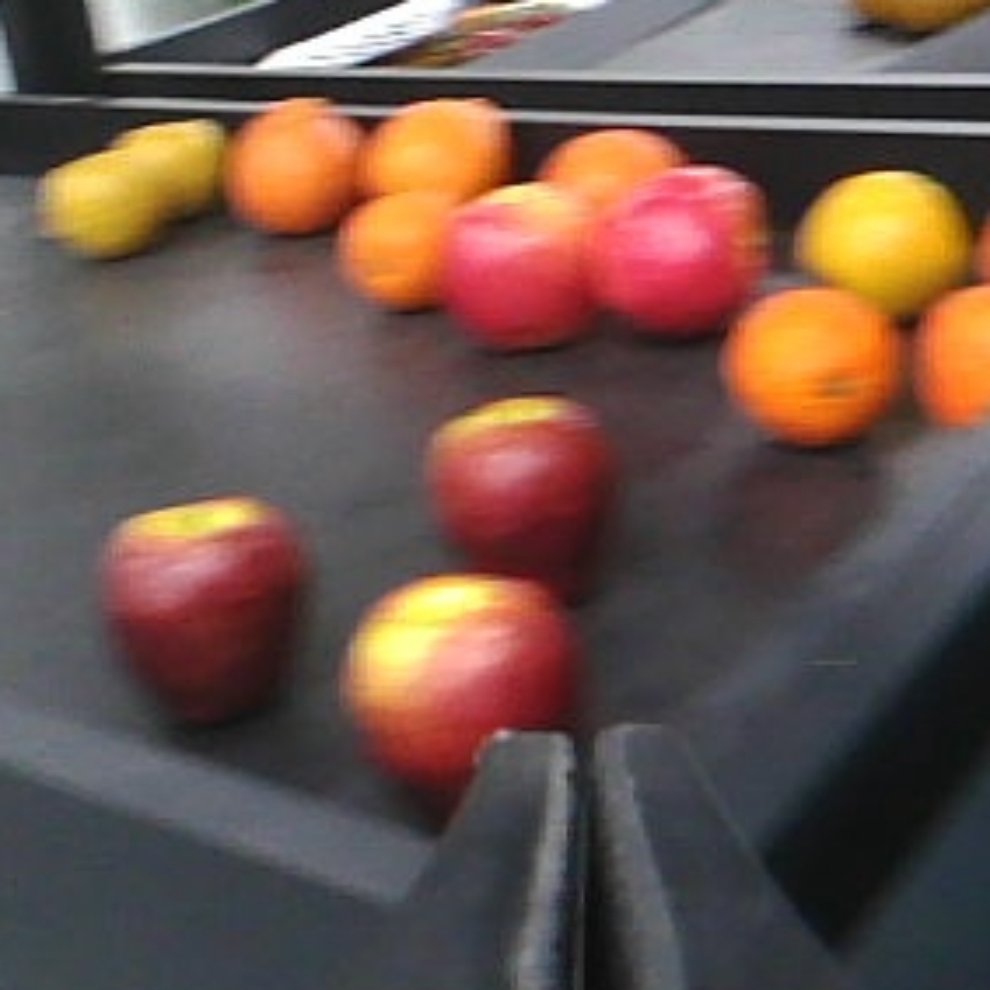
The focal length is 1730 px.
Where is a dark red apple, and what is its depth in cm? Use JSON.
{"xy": [208, 578], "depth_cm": 62.5}
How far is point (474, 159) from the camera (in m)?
1.188
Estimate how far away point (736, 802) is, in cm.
45.9
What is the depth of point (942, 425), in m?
0.818
